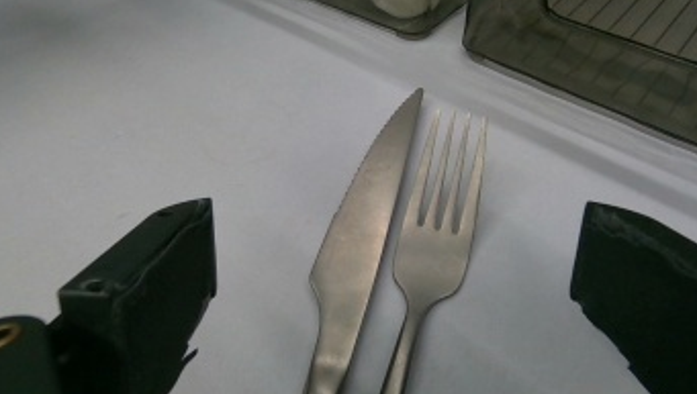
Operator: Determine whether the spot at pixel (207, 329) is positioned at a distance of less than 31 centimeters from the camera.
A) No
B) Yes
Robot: B
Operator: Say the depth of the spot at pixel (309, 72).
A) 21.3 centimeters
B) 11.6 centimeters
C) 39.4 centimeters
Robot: A
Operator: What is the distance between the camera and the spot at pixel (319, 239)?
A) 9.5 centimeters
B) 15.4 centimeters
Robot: B
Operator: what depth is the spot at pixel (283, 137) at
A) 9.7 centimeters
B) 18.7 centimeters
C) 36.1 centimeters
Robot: B
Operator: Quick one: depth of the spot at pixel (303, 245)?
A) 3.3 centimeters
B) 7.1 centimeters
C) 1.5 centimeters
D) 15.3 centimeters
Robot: D
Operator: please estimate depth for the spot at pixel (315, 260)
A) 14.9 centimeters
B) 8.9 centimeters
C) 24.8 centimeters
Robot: A
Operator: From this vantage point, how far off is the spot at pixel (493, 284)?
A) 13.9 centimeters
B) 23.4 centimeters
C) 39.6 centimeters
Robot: A
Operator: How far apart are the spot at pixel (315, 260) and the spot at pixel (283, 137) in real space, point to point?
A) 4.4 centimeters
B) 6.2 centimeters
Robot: B
